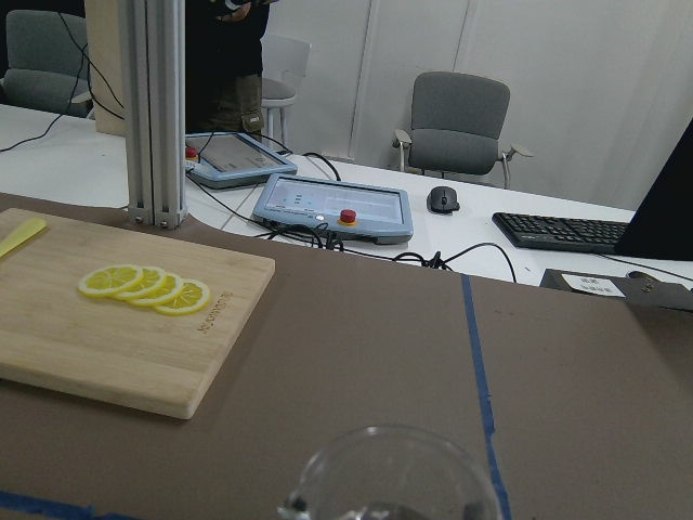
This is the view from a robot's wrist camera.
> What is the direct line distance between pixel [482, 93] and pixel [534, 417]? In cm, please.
201.2
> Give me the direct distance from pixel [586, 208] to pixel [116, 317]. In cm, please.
114.6
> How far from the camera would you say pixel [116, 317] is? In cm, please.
44.9
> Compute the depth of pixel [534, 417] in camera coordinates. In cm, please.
43.9
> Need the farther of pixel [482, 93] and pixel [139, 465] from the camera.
pixel [482, 93]
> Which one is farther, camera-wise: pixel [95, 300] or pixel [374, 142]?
pixel [374, 142]
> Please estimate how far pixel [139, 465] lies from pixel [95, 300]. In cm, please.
18.4
